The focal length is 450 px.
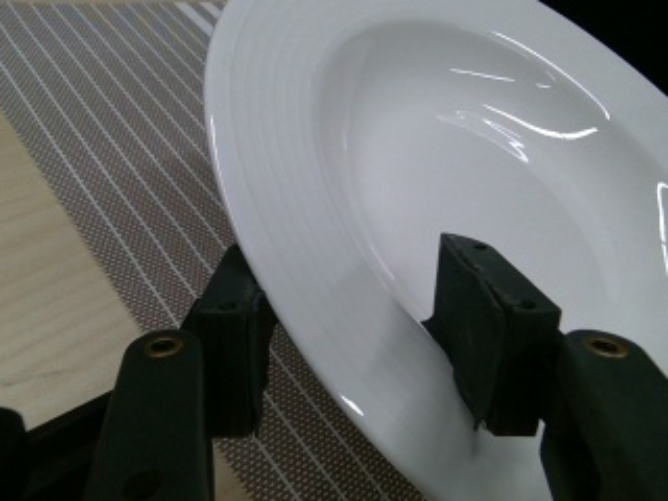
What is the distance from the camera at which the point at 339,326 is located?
0.08 m

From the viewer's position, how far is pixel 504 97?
7.59 inches

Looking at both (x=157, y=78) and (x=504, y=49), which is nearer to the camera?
(x=504, y=49)

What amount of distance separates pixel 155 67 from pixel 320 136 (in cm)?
21.9

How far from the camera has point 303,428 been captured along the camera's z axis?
16.6 cm

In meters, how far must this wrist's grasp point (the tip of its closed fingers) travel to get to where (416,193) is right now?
0.06

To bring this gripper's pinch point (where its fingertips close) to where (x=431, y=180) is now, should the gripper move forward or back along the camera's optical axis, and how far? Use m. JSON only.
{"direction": "forward", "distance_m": 0.054}

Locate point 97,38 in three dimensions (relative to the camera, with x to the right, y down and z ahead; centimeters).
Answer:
(-15.2, -13.6, 28.5)

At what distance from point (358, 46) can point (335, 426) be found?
0.449 ft

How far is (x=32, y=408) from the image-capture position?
14.1 cm

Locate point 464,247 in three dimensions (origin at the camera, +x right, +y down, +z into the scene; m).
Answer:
(0.026, -0.001, 0.090)

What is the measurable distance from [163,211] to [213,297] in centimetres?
15.0

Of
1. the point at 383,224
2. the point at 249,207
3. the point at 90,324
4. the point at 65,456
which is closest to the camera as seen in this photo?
the point at 65,456

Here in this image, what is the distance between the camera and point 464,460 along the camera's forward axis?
0.253 ft

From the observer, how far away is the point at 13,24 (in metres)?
0.27

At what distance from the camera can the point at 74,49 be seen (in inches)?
10.66

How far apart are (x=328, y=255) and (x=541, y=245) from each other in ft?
0.38

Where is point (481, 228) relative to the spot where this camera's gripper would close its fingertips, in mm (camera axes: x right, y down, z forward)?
(47, -15, 52)

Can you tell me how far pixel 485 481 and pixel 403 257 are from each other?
0.07 m

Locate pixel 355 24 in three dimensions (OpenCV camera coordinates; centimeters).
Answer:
(0.7, -7.7, 15.5)

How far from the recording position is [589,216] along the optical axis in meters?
0.19

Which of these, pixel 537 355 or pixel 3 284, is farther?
pixel 3 284

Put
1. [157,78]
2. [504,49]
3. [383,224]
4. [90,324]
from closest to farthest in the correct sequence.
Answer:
[383,224], [90,324], [504,49], [157,78]

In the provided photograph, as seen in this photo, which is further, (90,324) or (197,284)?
(197,284)

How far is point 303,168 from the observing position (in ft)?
0.32

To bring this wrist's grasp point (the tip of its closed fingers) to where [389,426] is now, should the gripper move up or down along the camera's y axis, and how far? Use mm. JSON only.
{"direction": "down", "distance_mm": 22}
